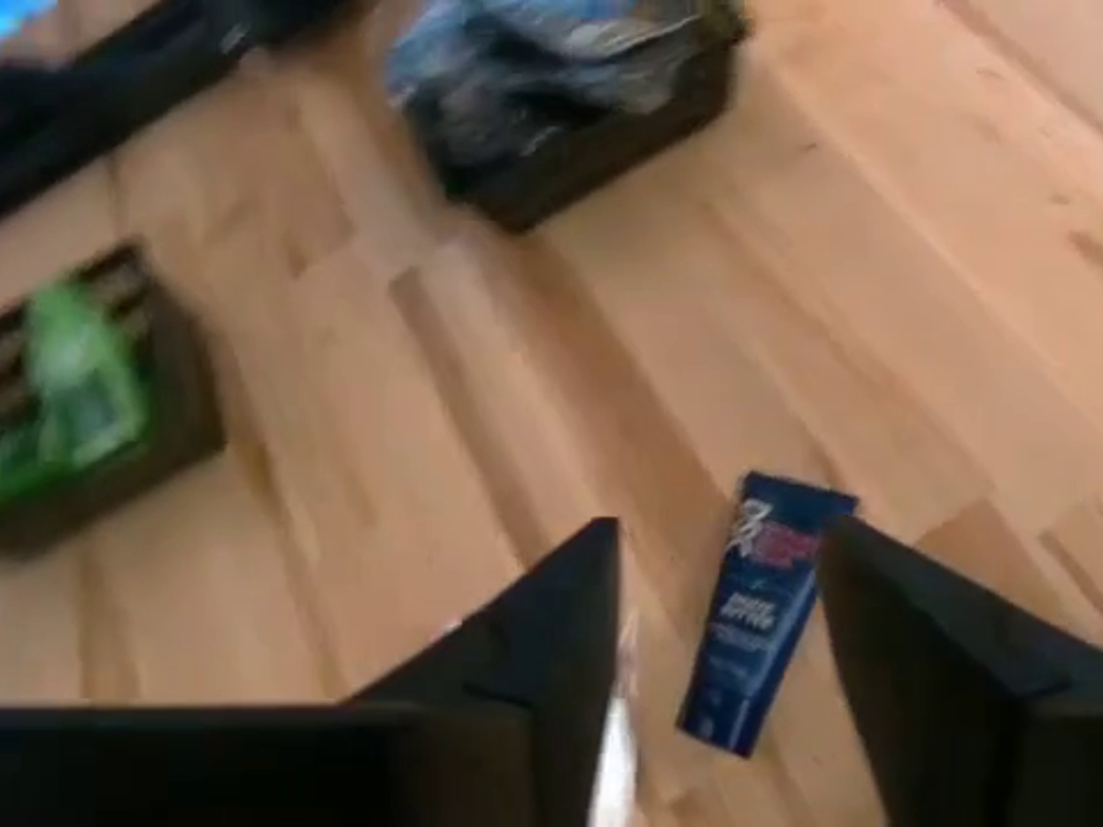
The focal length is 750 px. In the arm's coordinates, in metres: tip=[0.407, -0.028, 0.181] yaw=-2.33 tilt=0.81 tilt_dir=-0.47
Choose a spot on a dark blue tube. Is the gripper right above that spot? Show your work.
Dark blue tube: pixel (759, 614)
Where the gripper would land: (836, 657)
Offset right in the image ≈ -0.024 m
Offset up in the image ≈ 0.013 m
Image right, in the arm's axes = (cos(yaw), sin(yaw)) = (cos(-2.33), sin(-2.33)) = (-0.688, -0.725)
Image up, in the arm's axes = (-sin(yaw), cos(yaw)) = (0.725, -0.688)
Move = offset right × image right + offset up × image up = -0.024 × (-0.688, -0.725) + 0.013 × (0.725, -0.688) = (0.026, 0.008) m
Target = tip + move = (0.407, -0.028) + (0.026, 0.008) = (0.433, -0.020) m
Length of the move = √(0.026² + 0.008²) = 0.027 m
Lined up (within 0.02 m)? 0.027 ≥ 0.02, so no
